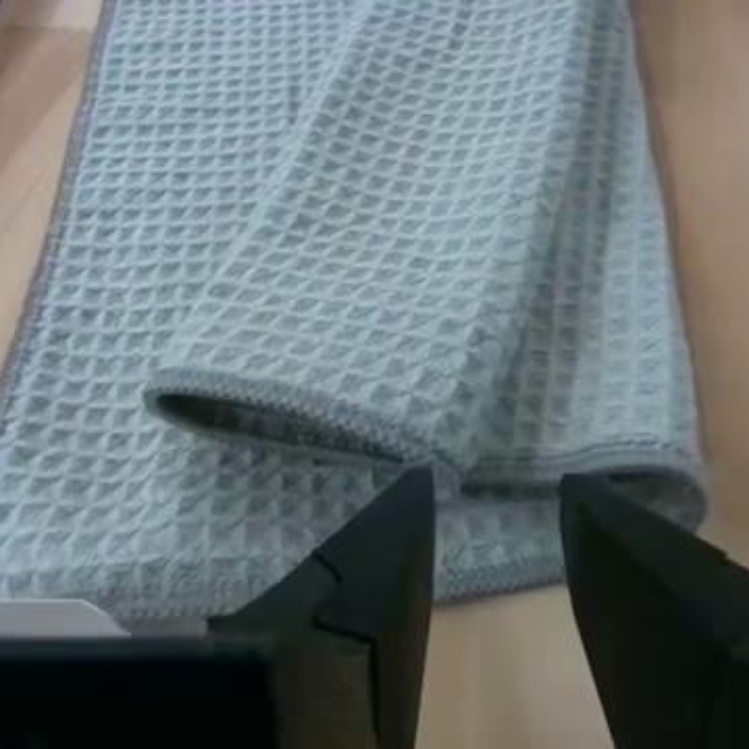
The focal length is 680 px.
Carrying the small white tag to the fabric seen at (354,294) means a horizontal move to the right in the frame.
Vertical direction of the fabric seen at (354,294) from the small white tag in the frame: up
